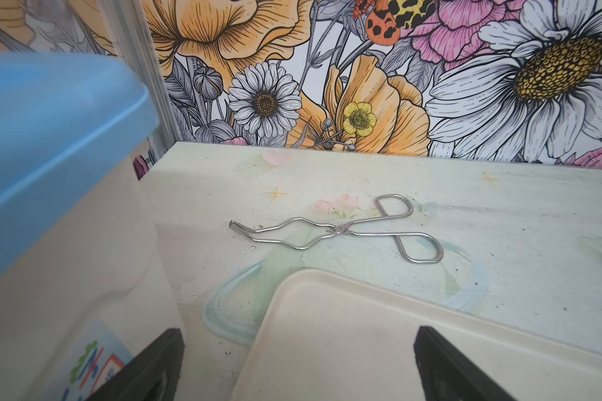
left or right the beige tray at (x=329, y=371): right
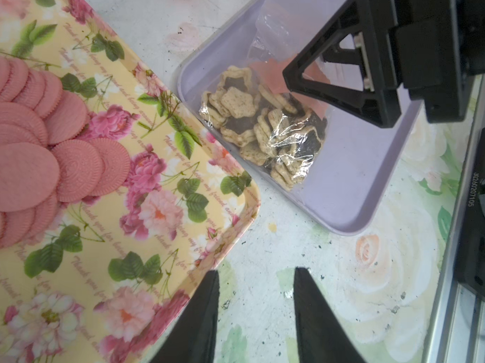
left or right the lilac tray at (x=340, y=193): right
